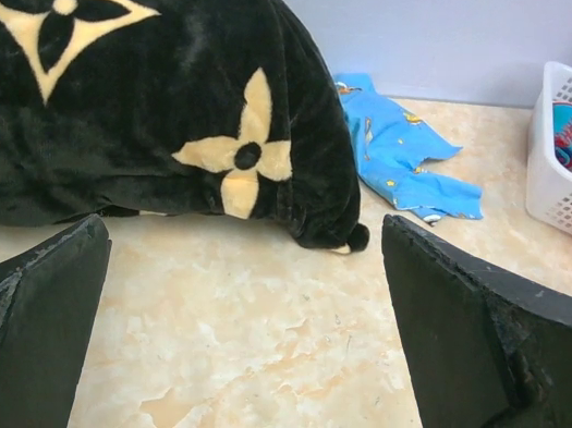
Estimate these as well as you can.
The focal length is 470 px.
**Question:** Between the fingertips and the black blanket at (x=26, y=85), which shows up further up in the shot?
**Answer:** The black blanket at (x=26, y=85)

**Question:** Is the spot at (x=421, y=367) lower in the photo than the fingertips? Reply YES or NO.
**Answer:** YES

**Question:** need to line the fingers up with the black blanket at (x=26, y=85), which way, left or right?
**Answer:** Left

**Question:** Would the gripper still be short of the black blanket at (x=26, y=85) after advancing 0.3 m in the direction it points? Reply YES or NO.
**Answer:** NO

